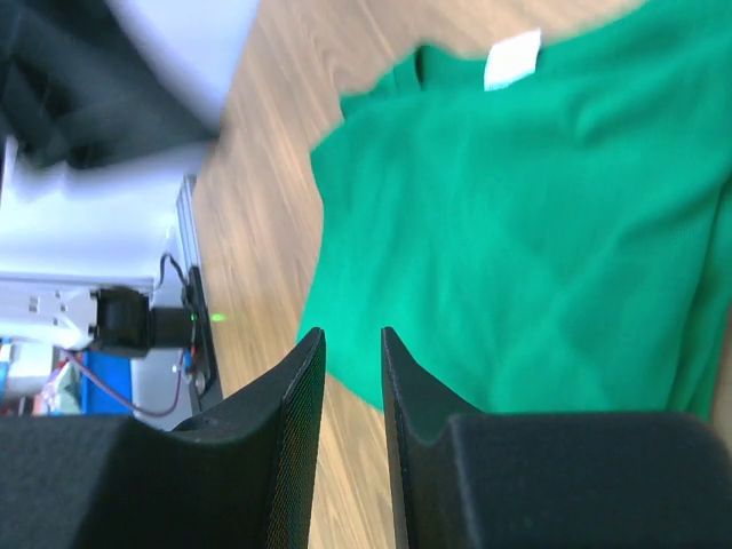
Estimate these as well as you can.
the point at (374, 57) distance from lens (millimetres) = 344
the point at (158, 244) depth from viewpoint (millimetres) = 906
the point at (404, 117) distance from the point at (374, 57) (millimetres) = 76
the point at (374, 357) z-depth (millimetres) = 315
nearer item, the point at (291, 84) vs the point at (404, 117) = point at (404, 117)
